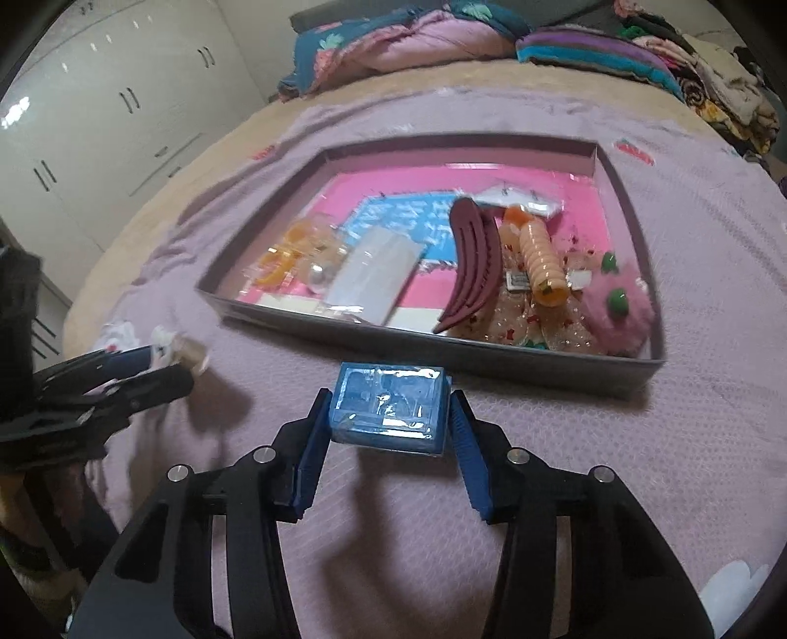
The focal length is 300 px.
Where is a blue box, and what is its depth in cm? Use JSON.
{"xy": [388, 408], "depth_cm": 10.3}
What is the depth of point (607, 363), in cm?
9.7
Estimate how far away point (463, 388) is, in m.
0.142
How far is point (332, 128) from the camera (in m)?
0.443
